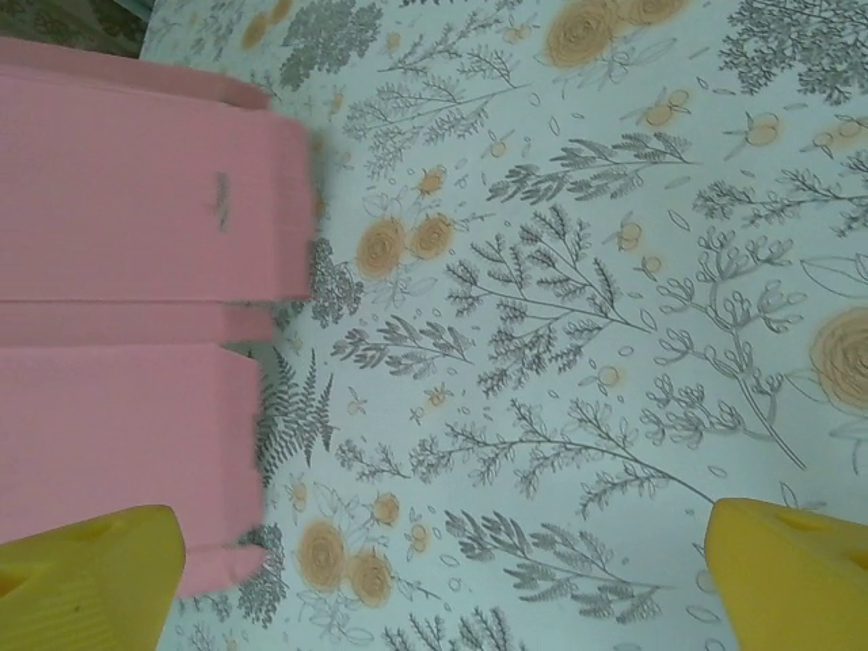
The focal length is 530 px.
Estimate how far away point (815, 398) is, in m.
0.196
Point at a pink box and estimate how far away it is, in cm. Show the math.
Location: (143, 195)
Opposite edges: (157, 92), (157, 300)
Span in pixels = 300 - 92 = 208 px
Actual span ≈ 12.8 cm
Depth = focal length * actual span / span in pixels = 530 * 12.8 / 208 = 32.6 cm
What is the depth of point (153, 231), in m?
0.322
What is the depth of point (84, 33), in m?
0.711
